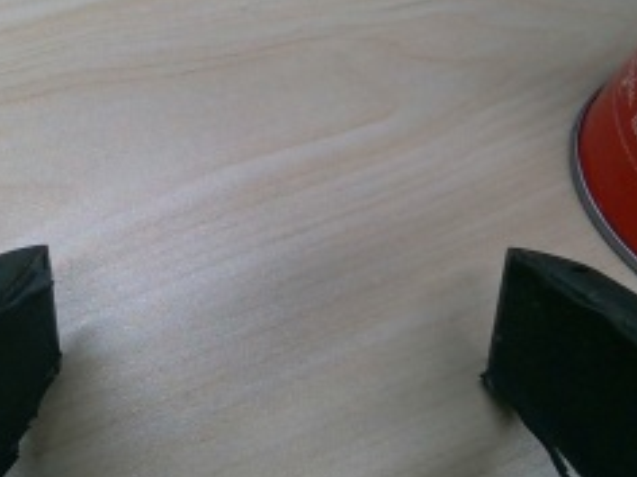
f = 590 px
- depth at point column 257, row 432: 9.7 cm
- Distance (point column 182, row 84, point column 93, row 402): 7.4 cm
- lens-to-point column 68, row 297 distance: 10.4 cm
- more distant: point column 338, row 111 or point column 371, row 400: Point column 338, row 111
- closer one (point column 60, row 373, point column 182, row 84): Point column 60, row 373
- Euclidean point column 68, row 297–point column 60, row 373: 1.5 cm
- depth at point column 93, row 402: 9.5 cm
